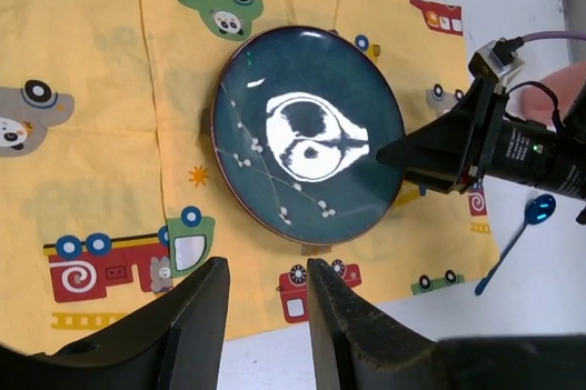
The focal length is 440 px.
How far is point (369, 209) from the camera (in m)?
0.450
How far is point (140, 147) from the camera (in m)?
0.361
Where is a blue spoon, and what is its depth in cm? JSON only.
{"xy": [542, 207], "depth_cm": 62.3}
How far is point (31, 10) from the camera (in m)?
0.329
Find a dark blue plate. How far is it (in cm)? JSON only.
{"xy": [305, 109], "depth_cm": 43.9}
